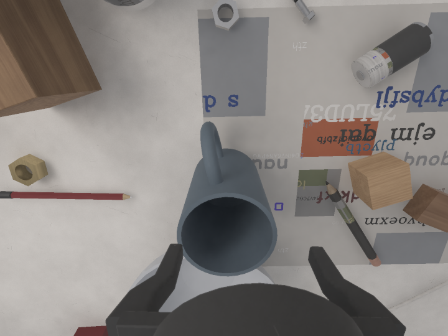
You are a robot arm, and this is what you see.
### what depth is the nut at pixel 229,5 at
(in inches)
7.4 inches

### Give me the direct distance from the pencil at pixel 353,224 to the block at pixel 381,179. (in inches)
2.7 inches

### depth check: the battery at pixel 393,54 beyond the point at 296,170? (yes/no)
no

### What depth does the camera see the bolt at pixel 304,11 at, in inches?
7.5 inches

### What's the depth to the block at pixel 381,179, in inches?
8.3 inches

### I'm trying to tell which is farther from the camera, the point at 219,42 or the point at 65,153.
the point at 65,153

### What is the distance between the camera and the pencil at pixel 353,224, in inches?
10.2 inches

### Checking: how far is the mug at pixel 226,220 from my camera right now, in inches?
9.1 inches

